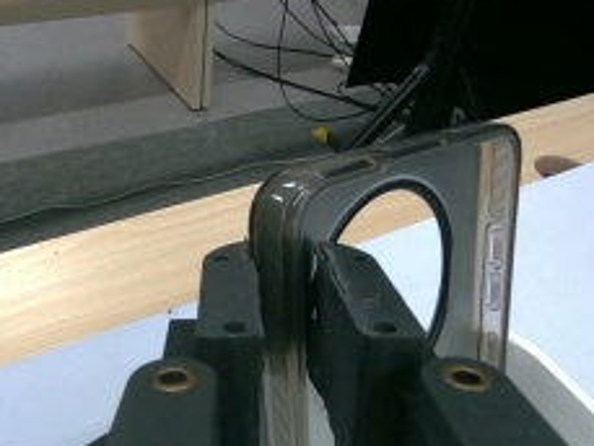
the surface at (x=55, y=434) vs the surface at (x=411, y=154) depth delta: 11cm
the surface at (x=16, y=55) depth (from camera): 188cm
camera-to-grey case at (x=473, y=213) distance: 12cm
dist the surface at (x=32, y=50) to the grey case at (x=473, y=213): 214cm
true distance the surface at (x=411, y=154) to the surface at (x=128, y=19): 207cm
